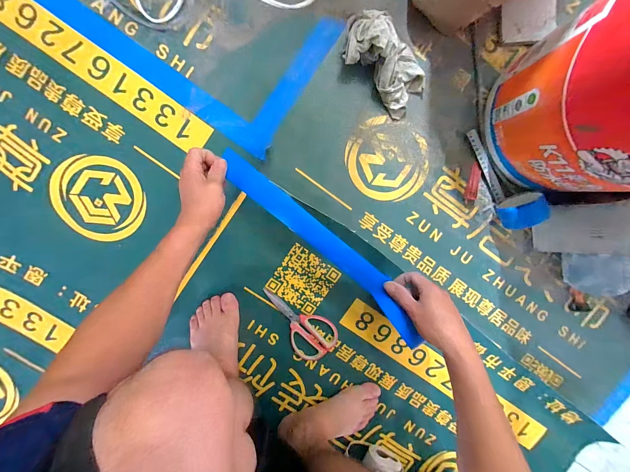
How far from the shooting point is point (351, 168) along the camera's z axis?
1.721ft

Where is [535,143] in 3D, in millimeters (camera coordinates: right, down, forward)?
(351, -147, 422)

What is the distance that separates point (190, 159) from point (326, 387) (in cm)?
53.0

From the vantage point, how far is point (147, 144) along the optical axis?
0.503 m

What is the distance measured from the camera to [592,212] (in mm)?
477

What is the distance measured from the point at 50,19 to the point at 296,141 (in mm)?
479

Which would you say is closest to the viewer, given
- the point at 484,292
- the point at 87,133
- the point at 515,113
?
the point at 515,113

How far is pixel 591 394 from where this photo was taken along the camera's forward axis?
1.994 feet

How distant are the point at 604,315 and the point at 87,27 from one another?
3.881ft

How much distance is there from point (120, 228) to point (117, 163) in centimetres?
12.3

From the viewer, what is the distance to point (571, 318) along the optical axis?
0.589 m

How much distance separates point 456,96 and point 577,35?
0.185 metres

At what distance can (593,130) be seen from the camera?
0.333m

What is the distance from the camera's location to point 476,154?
1.724 feet

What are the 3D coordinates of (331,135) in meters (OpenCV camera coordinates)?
(0.031, -0.196, 0.516)

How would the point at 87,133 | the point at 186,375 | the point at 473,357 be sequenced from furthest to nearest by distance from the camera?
1. the point at 87,133
2. the point at 473,357
3. the point at 186,375

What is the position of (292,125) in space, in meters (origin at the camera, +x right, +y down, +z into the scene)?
(-0.044, -0.213, 0.508)

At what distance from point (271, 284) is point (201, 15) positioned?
0.513m

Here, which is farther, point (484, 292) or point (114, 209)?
point (484, 292)

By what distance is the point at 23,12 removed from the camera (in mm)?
467

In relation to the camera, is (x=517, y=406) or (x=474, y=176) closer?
(x=474, y=176)

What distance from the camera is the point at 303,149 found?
1.685 ft

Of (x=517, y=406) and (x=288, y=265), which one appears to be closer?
(x=288, y=265)
